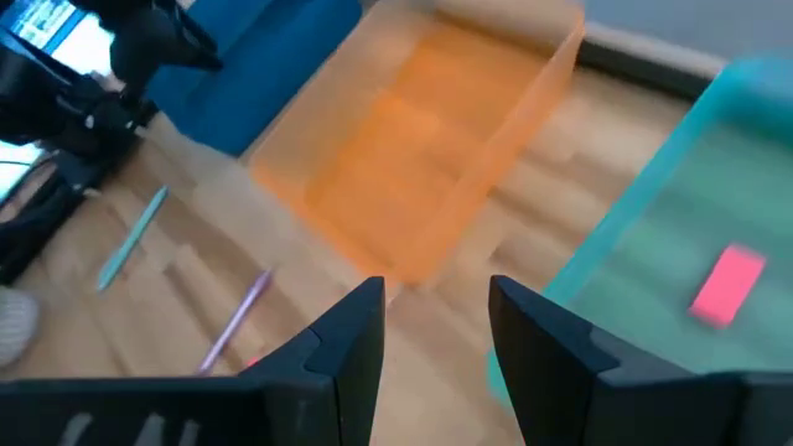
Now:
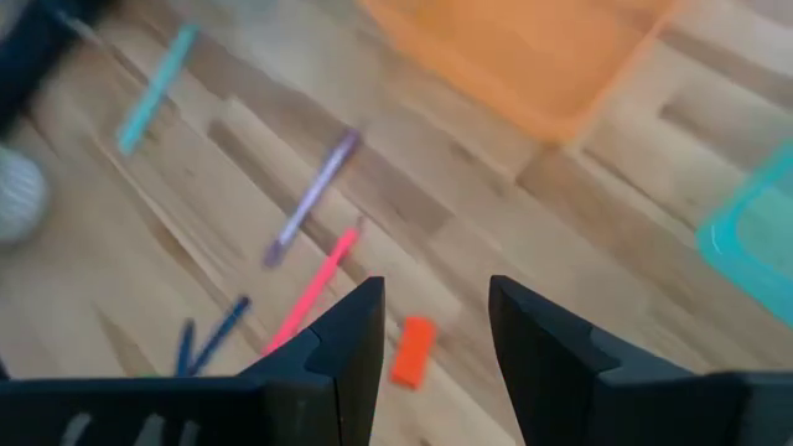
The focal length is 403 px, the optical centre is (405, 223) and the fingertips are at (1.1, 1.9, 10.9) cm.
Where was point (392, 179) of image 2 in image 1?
[290, 311]
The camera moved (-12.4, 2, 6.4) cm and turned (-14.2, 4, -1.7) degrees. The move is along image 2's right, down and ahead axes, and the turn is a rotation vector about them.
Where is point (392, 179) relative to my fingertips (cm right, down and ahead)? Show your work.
In image 1: (290, 311)
Lens distortion: small
Without the rotation = (290, 311) rotated by (14.2, -4, 1.7) degrees = (261, 207)
Disparity in x = 261 − 392 = -131 px
Pixels from centre = 261 − 405 = -144 px
Depth = (focal length × move right − pixels from centre × move ahead) / disparity = (403 × (-12.4) − (-144) × 6.4) / (-131) = (-4997.2 − (-921.6)) / (-131) = -4075.6 / (-131) = 31.1 cm
Right of the camera = (x − centre x) × depth / focal length = (392 − 405) × 31.1 / 403 = -1.0 cm
Down from the camera = (y − centre y) × depth / focal length = (179 − 223) × 31.1 / 403 = -3.4 cm
From the fingertips = (right, down, depth) − fingertips = (-1.0, -3.4, 31.1) − (1.1, 1.9, 10.9) = (-2.1, -5.3, 20.2) cm
Would closing now pinch that exact spot? no
